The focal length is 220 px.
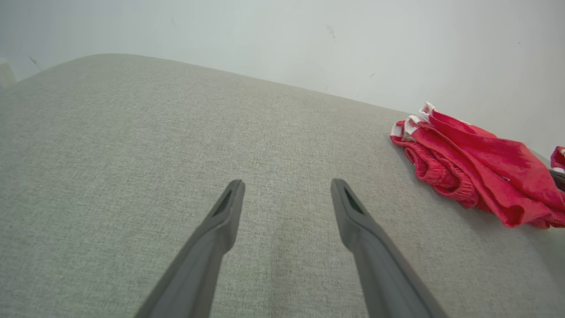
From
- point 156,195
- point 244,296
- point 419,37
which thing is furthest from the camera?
point 419,37

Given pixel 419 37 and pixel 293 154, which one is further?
pixel 419 37

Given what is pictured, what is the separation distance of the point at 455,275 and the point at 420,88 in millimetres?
665

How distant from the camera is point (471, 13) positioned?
0.545m

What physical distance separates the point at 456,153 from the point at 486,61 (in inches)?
25.35

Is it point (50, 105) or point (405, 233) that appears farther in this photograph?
point (50, 105)

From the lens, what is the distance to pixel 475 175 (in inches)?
7.98

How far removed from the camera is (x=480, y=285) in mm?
166

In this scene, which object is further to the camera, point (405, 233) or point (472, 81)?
point (472, 81)

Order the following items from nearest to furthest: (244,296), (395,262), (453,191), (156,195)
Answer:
1. (395,262)
2. (244,296)
3. (156,195)
4. (453,191)

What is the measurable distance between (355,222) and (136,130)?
223 mm

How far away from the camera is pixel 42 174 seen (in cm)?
16.1

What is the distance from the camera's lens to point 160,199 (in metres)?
0.164

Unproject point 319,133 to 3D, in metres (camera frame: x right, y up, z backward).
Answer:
(0.049, 0.022, -0.270)

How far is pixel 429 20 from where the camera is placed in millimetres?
561

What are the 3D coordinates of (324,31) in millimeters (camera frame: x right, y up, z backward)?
(119, 325, -588)

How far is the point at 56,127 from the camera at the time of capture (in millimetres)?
202

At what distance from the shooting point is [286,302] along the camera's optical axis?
133mm

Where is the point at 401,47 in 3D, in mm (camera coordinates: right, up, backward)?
(341, 291, -607)

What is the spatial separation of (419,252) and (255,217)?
13.6 cm

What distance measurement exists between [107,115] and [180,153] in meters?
0.103

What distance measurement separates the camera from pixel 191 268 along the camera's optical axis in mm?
61

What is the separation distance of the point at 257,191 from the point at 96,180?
0.125m
